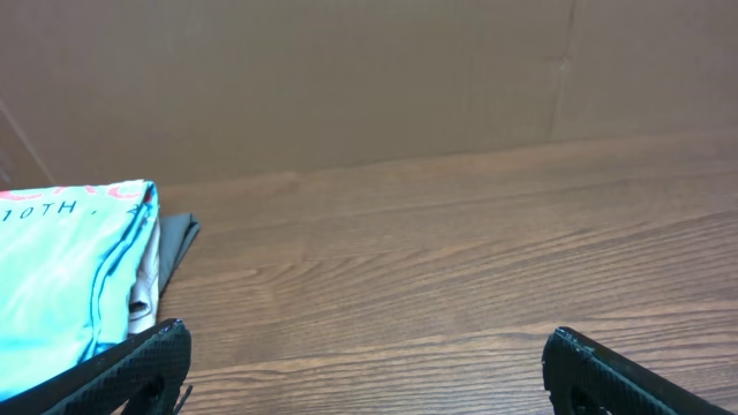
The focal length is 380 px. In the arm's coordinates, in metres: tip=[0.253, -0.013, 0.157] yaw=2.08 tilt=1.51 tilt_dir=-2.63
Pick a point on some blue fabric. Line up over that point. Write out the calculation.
Blue fabric: pixel (75, 229)
Spot straight below the gripper: below the image
Gap right in the image ≈ -0.266 m
Gap up in the image ≈ 0.209 m
Image right, in the arm's axes = (cos(yaw), sin(yaw)) = (cos(2.08), sin(2.08)) = (-0.487, 0.873)
Image up, in the arm's axes = (-sin(yaw), cos(yaw)) = (-0.873, -0.487)
Move = gap right · image right + gap up · image up = -0.266 · (-0.487, 0.873) + 0.209 · (-0.873, -0.487) = (-0.053, -0.334) m
New position = tip + move = (0.253, -0.013) + (-0.053, -0.334) = (0.200, -0.347) m
Distance to move = √((-0.053)² + (-0.334)²) = 0.338 m
Lined up to begin with (within 0.02 m)? 0.338 ≥ 0.02, so no
